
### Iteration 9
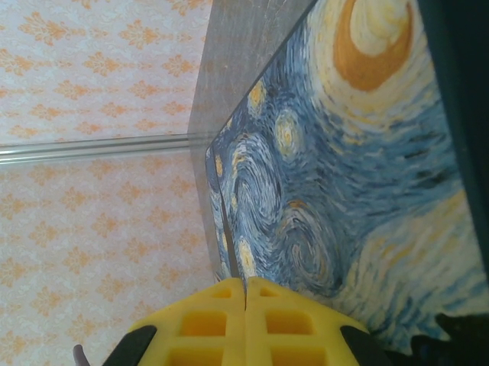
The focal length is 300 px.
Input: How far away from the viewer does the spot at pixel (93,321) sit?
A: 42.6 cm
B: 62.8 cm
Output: B: 62.8 cm
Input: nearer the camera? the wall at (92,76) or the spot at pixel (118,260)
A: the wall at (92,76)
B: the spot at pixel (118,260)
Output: A: the wall at (92,76)
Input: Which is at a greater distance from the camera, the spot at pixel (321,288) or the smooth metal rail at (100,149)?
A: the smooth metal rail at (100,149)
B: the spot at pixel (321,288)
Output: A: the smooth metal rail at (100,149)

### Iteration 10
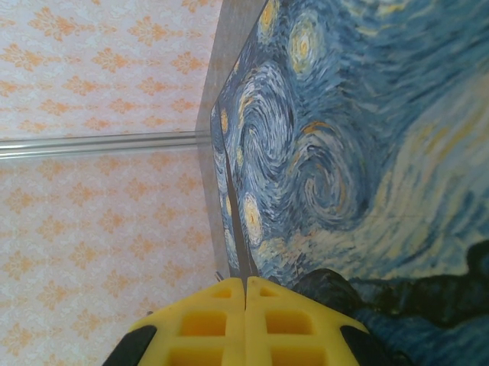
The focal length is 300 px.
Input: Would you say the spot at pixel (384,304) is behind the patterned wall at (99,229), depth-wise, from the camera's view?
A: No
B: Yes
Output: A: No
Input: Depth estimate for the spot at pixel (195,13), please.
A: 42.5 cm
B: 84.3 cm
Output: A: 42.5 cm
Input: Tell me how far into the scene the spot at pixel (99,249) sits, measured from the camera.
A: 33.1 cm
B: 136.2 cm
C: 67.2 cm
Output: C: 67.2 cm
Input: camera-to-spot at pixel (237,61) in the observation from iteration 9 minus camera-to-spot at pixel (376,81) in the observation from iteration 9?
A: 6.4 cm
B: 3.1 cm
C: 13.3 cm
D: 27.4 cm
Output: D: 27.4 cm
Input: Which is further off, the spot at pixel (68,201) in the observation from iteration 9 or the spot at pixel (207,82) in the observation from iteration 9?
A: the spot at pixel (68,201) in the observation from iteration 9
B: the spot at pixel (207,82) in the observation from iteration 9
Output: A: the spot at pixel (68,201) in the observation from iteration 9
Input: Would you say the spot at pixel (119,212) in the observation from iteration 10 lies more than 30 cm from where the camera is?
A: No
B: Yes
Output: B: Yes
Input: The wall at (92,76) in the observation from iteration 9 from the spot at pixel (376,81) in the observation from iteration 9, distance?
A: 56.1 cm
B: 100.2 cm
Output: A: 56.1 cm
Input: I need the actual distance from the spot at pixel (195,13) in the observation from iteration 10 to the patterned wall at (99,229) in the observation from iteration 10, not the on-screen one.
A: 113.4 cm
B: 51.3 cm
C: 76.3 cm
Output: B: 51.3 cm
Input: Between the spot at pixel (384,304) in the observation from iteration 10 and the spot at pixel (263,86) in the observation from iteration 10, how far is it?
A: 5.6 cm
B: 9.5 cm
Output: B: 9.5 cm
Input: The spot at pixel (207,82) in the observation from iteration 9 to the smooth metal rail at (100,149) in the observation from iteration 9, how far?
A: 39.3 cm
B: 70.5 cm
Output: A: 39.3 cm
